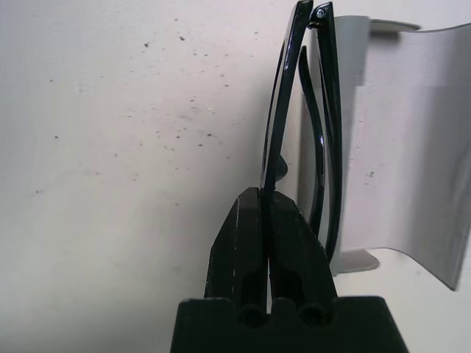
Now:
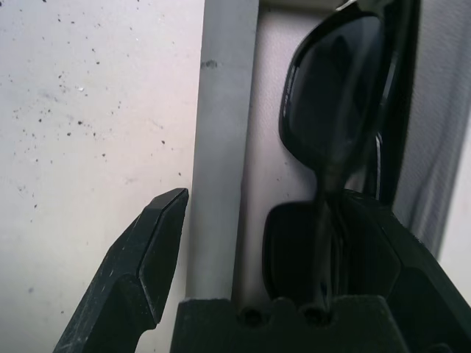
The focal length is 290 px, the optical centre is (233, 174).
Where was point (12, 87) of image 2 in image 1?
[154, 111]
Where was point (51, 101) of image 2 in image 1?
[186, 120]
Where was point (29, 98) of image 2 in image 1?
[168, 119]
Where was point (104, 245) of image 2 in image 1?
hidden
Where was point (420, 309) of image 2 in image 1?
on the gripper
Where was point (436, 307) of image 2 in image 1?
on the gripper
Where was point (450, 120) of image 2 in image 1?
out of view
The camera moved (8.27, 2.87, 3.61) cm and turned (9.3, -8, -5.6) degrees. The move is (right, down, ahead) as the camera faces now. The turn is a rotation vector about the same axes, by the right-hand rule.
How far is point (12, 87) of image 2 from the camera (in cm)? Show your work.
Same point in image 1: (154, 111)
Lens distortion: too large to triangulate
Depth by eye ≈ 13.0 cm
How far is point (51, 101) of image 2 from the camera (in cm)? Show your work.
Same point in image 1: (186, 120)
Lens distortion: small
Without the rotation = (186, 120) rotated by (-9.3, 8, 5.6) degrees = (230, 166)
Disparity in x = 230 − 51 = 179 px
Pixels from centre = 230 − 233 = -3 px
Depth = (focal length × move right − pixels from centre × move ahead) ÷ disparity = (290 × 8.27 − (-3) × 3.61) ÷ 179 = (2398.3 − (-10.83)) ÷ 179 = 2409.13 ÷ 179 = 13.5 cm
